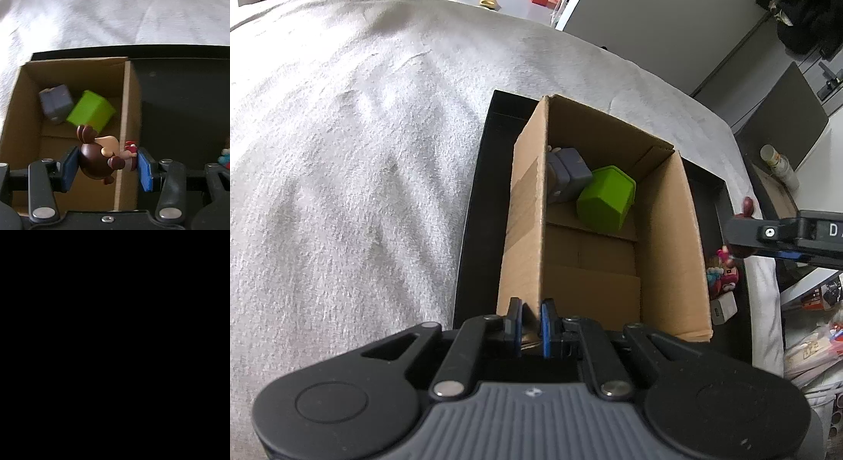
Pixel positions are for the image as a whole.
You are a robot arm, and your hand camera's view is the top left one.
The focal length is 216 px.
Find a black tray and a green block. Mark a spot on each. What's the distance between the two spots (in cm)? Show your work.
Black tray: pixel (202, 82), depth ≈ 31.7 cm
Green block: pixel (90, 111), depth ≈ 26.9 cm
Gap in the image plane ≈ 17.6 cm
Depth gap = 31.7 − 26.9 = 4.8 cm
Distance = √(gap in the image plane² + depth gap²) = √(17.6² + 4.8²) = 18.2 cm
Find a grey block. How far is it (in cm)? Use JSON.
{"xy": [55, 100], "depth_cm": 29.4}
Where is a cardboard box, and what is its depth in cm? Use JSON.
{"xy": [126, 111], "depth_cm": 21.8}
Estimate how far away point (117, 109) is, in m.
0.306
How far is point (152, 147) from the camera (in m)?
0.291
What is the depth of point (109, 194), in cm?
26.1
